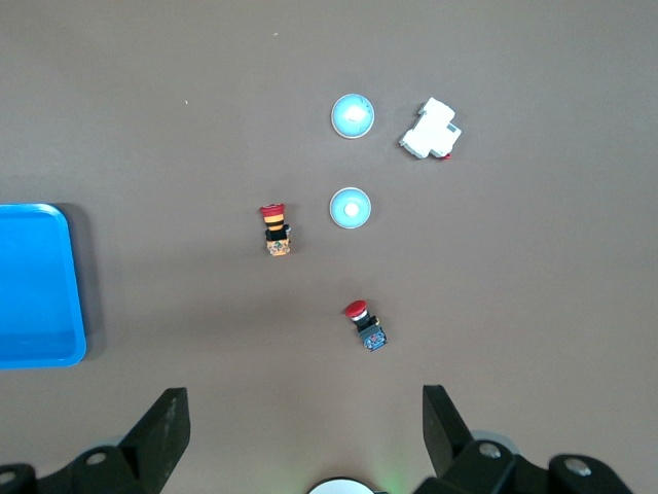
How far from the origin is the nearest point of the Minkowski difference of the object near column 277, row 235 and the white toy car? 19.5 cm
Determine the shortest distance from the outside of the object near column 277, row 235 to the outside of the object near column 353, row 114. 13.7 cm
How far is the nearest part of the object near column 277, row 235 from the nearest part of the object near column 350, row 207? 6.5 cm
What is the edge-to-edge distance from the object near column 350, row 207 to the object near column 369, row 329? 12.2 cm
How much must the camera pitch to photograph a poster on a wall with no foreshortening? 80°
